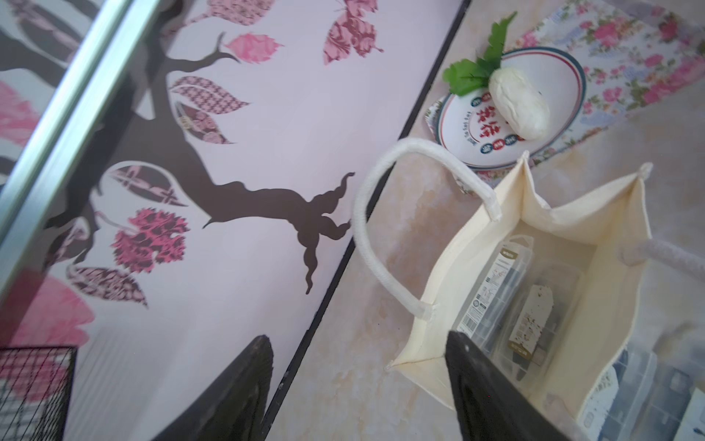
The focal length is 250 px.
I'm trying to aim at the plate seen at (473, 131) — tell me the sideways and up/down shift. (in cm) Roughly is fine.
right 20; up 1
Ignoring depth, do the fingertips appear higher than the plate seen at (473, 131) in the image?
no
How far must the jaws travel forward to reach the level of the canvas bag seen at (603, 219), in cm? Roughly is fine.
13
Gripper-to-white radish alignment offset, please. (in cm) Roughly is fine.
right 22; up 6
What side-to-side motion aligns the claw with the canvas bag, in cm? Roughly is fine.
right 22
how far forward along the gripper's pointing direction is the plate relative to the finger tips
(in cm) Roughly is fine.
36
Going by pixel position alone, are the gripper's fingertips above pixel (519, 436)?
yes
